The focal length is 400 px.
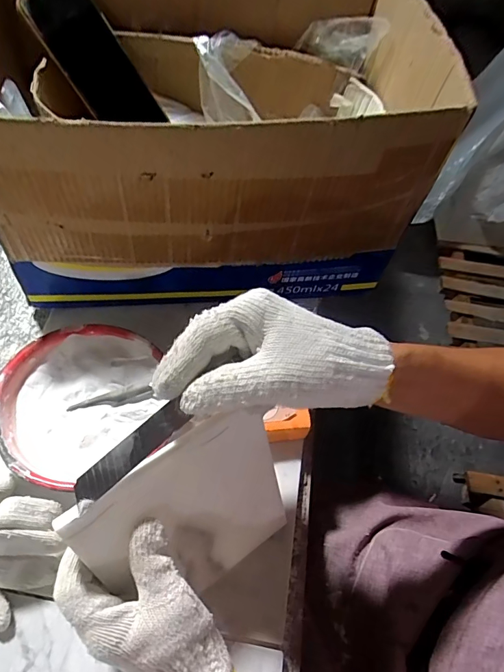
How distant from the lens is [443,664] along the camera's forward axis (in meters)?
0.294

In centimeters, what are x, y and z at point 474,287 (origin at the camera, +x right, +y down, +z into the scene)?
(68.4, -11.2, 143.0)

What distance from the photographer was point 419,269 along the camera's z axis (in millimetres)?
1556

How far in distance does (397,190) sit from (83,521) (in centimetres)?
37.9

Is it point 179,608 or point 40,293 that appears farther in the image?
point 40,293

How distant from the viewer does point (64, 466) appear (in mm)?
327

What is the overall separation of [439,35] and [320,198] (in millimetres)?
166

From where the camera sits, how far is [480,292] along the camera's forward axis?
56.18 inches

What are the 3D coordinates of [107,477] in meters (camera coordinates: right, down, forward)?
(-0.088, 0.087, 0.221)

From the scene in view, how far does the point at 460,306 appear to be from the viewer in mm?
1413

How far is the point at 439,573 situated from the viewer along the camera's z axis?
1.177 feet

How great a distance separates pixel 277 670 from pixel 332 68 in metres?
0.631

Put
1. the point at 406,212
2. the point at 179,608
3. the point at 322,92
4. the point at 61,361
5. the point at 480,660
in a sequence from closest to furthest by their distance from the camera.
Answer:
the point at 179,608 → the point at 480,660 → the point at 61,361 → the point at 406,212 → the point at 322,92

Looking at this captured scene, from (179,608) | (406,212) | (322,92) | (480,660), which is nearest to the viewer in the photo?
(179,608)

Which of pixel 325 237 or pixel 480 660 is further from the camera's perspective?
pixel 325 237

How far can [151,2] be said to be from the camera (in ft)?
1.743

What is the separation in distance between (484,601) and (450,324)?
114.7 cm

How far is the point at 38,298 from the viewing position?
17.62 inches

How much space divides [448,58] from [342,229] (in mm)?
152

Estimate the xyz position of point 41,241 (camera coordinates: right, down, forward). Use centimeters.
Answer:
(-20.3, -8.2, 39.3)

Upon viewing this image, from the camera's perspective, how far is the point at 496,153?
1284mm

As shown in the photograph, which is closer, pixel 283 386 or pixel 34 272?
pixel 283 386

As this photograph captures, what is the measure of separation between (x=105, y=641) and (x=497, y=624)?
0.297m
